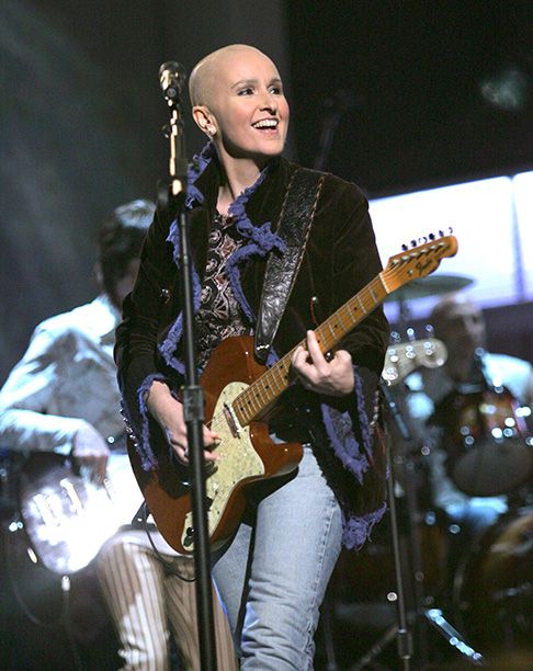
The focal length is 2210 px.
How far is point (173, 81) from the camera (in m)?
4.809
